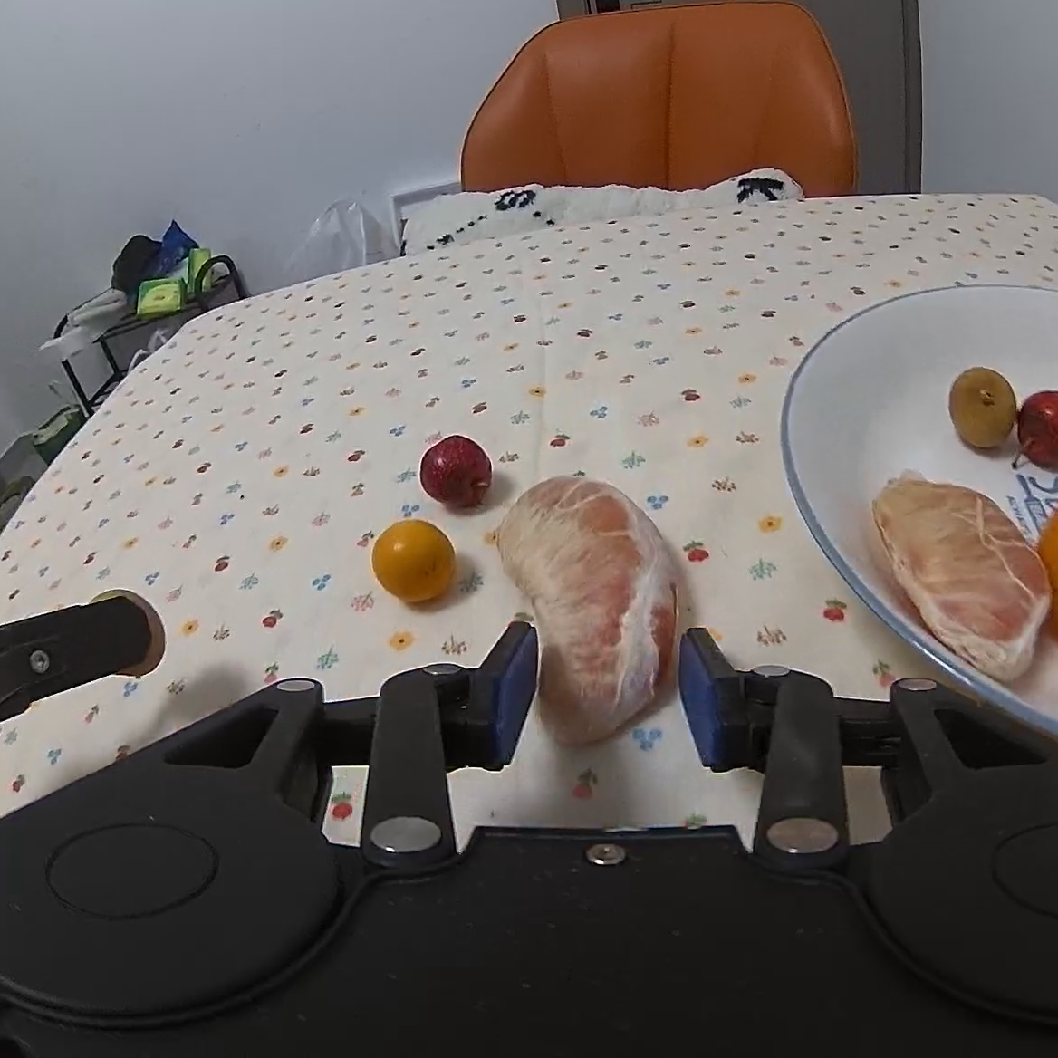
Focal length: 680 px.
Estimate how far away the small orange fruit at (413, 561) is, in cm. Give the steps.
True size ≈ 2.5 cm
Opposite edges: (413, 519), (413, 602)
Apparent size = 602 − 519 = 83 px
Depth = focal length × true size / apparent size = 680 × 2.5 / 83 = 20.5 cm
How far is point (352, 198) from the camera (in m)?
1.43
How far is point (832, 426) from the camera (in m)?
0.20
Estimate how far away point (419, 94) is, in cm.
141.6
